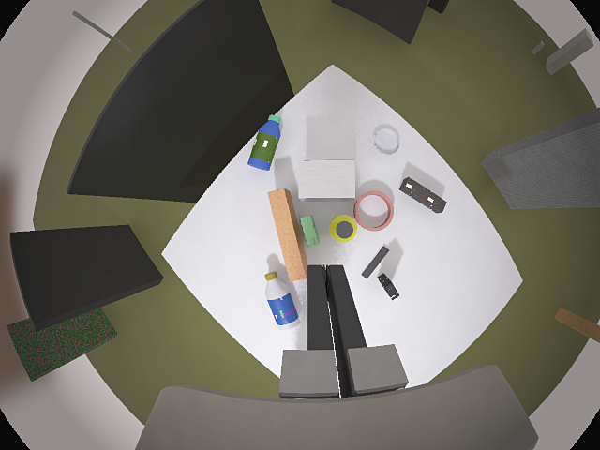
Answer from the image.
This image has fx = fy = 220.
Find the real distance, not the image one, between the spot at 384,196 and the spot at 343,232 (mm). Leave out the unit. 170
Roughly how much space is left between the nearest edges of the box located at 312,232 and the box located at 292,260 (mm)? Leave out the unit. 14
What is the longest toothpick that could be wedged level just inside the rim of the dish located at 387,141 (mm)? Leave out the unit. 64
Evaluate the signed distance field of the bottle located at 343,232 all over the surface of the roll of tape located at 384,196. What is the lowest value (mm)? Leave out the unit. 11
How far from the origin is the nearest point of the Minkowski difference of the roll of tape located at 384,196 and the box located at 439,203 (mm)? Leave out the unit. 38
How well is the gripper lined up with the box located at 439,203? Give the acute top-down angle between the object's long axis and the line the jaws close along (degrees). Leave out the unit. 28
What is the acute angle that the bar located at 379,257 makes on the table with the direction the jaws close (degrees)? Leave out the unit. 54
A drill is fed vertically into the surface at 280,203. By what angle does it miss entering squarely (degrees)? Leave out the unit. 0
